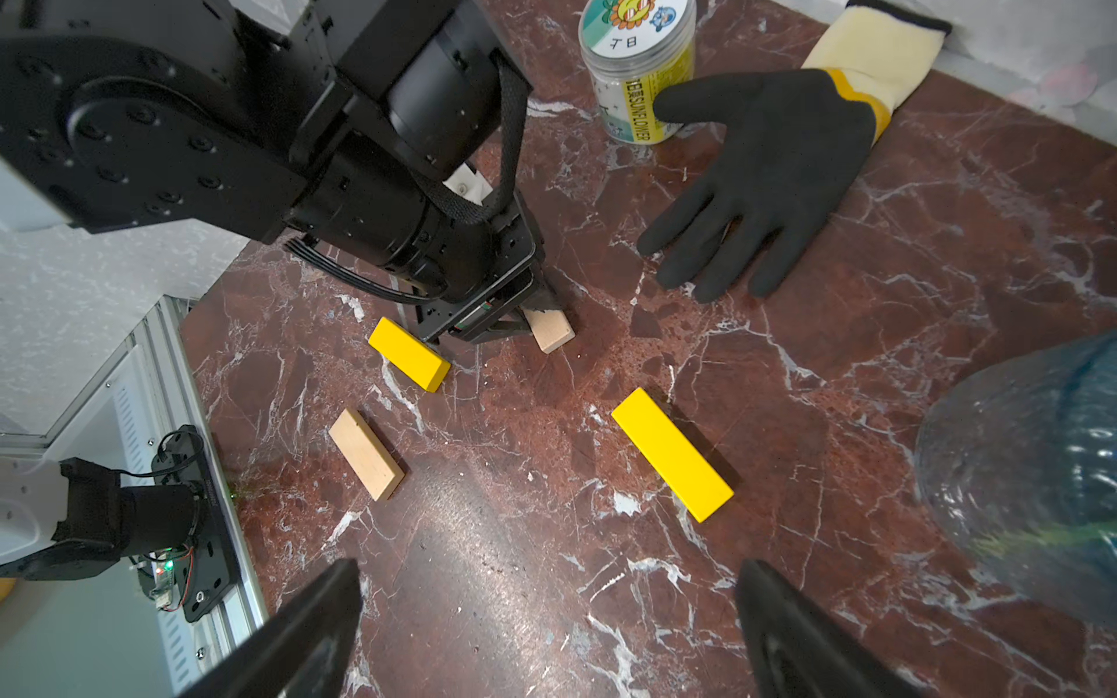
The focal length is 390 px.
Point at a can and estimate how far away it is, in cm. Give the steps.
Location: (634, 35)
Edges: (590, 72), (693, 72)
Apparent size = 693 - 590 = 103 px
True size: about 7.9 cm
Distance = focal length * true size / apparent size = 390 * 7.9 / 103 = 29.9 cm
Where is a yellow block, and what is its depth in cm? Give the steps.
Location: (649, 427)
Edges: (655, 467), (687, 440)
Apparent size = sqrt((687 - 655)^2 + (467 - 440)^2) = 42 px
True size: about 2.9 cm
Distance = focal length * true size / apparent size = 390 * 2.9 / 42 = 26.9 cm
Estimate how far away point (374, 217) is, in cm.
18.8
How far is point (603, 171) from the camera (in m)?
0.364
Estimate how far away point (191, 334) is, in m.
0.528
